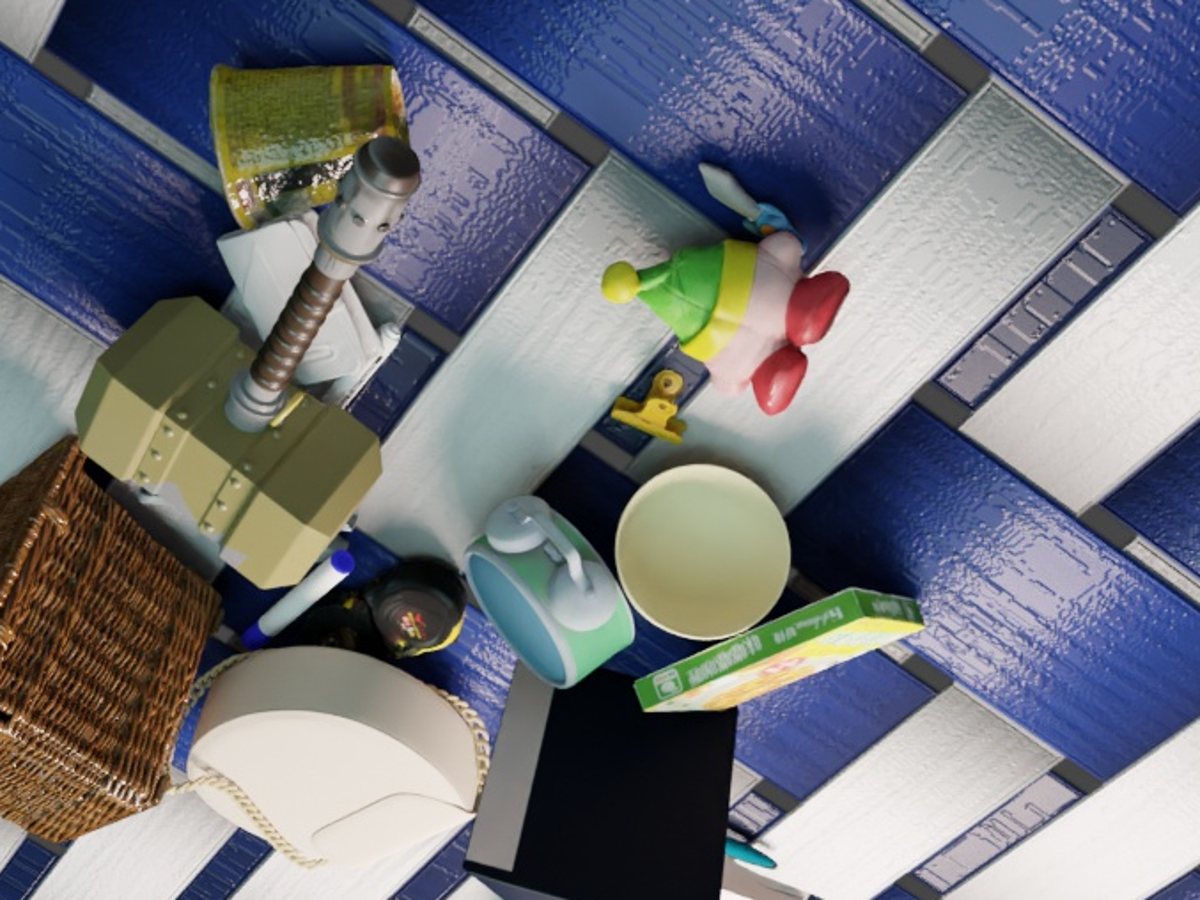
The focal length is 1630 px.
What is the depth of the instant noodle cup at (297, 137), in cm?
98.8
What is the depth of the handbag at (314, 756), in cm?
126.3
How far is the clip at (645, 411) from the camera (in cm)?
108.1
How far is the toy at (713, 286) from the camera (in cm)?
99.4
